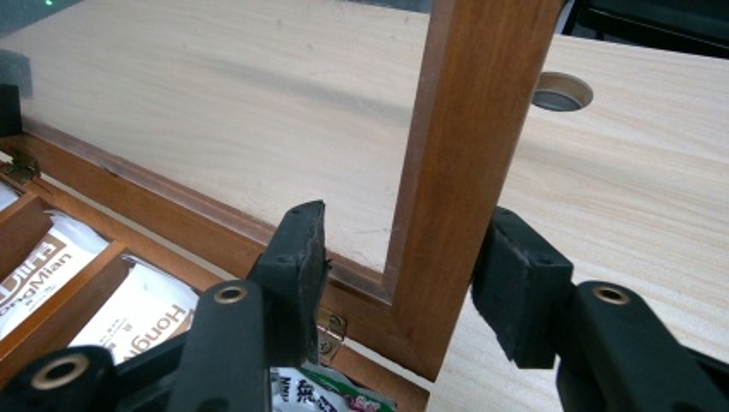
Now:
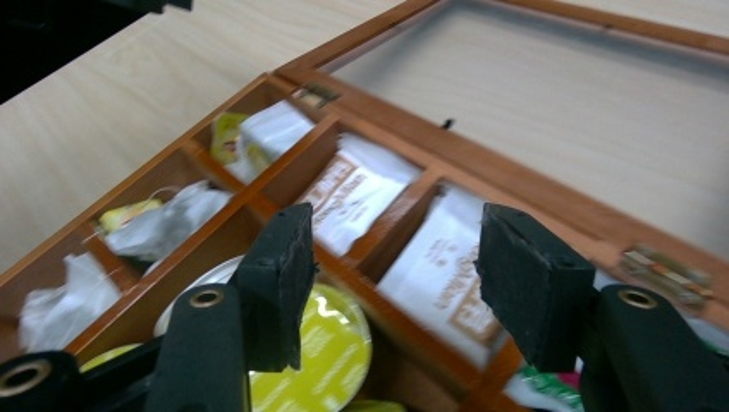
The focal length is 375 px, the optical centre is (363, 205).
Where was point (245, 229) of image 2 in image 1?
out of view
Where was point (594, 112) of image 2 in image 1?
[348, 160]
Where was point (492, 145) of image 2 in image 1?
[252, 201]
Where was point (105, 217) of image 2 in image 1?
out of view
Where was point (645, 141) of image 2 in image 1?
[388, 183]
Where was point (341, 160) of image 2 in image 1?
[49, 240]
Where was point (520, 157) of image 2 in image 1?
[276, 210]
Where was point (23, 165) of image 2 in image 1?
out of view
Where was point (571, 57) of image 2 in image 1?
[337, 110]
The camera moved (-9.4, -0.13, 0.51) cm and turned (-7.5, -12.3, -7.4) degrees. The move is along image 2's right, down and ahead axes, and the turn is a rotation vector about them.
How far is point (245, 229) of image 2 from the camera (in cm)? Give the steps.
In image 1: out of view, so can't triangulate
Estimated depth ≈ 17.6 cm
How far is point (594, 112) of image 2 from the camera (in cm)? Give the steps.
In image 1: (348, 160)
Lens distortion: small
With the camera's turn undone = (348, 160) rotated by (7.5, 12.3, 7.4) degrees = (439, 112)
Shift in x = 439 - 594 = -155 px
Pixels from centre = 439 - 363 = 76 px
Depth = (focal length · move right - pixels from centre · move ahead) / shift = (375 · (-9.4) - 76 · 0.51) / (-155) = (-3525 - 38.76) / (-155) = -3563.76 / (-155) = 23.0 cm
